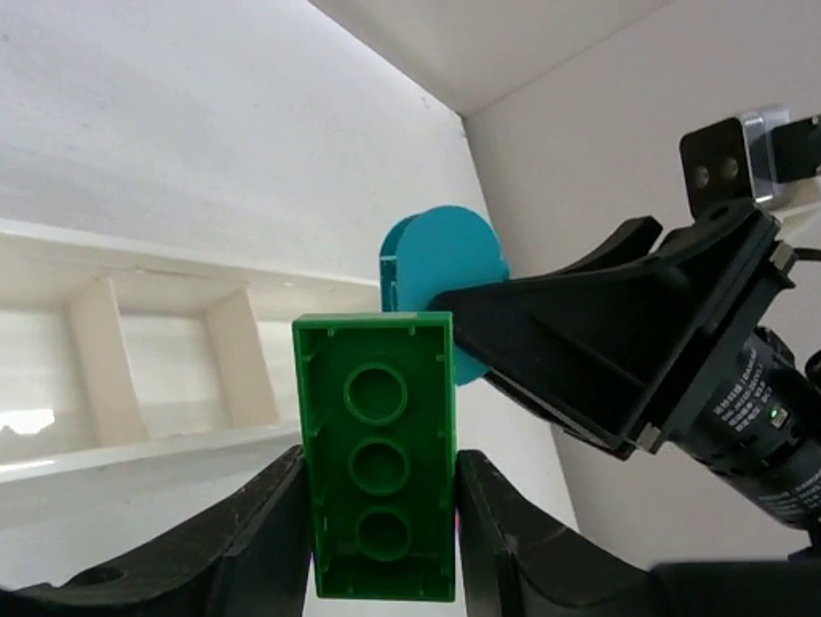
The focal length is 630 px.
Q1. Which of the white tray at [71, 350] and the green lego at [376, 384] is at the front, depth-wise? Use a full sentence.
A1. In the depth comparison of the white tray at [71, 350] and the green lego at [376, 384], the closer one is the green lego.

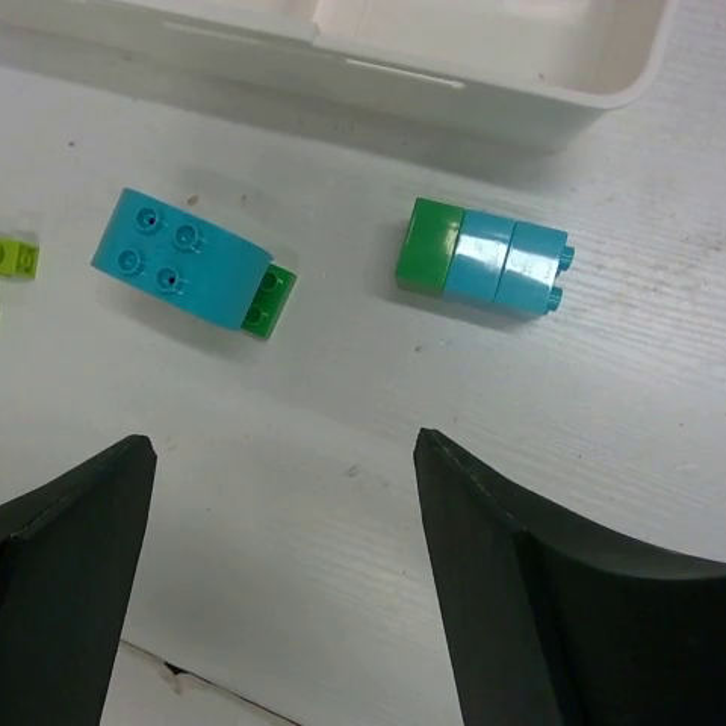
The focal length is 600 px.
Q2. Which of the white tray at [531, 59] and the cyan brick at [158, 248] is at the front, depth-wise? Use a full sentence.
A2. In the depth comparison of the white tray at [531, 59] and the cyan brick at [158, 248], the closer one is the cyan brick.

